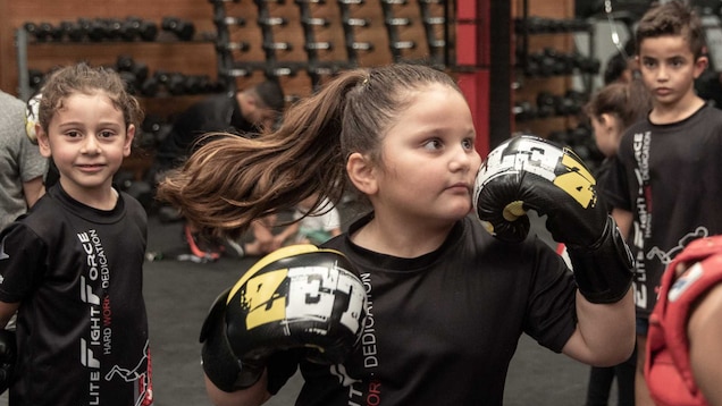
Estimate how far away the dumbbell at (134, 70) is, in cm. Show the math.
Endpoints: (114, 63), (146, 80)
Actual size ≈ 24.9 cm
Apparent size = √((146 - 114)² + (80 - 63)²) = 36 px
Focal length ≈ 1050 px
Depth = focal length × actual size / apparent size = 1050 × 24.9 / 36 = 726.2 cm
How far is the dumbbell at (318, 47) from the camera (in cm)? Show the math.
Endpoints: (303, 46), (333, 46)
Actual size ≈ 23.4 cm
Apparent size = 333 - 303 = 30 px
Depth = focal length × actual size / apparent size = 1050 × 23.4 / 30 = 819.0 cm
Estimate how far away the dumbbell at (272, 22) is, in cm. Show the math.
Endpoints: (256, 21), (288, 21)
Actual size ≈ 24.1 cm
Apparent size = 288 - 256 = 32 px
Depth = focal length × actual size / apparent size = 1050 × 24.1 / 32 = 790.8 cm
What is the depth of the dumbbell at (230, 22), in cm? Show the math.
Endpoints: (213, 20), (246, 22)
Actual size ≈ 24.8 cm
Apparent size = √((246 - 213)² + (22 - 20)²) = 33 px
Depth = focal length × actual size / apparent size = 1050 × 24.8 / 33 = 789.1 cm
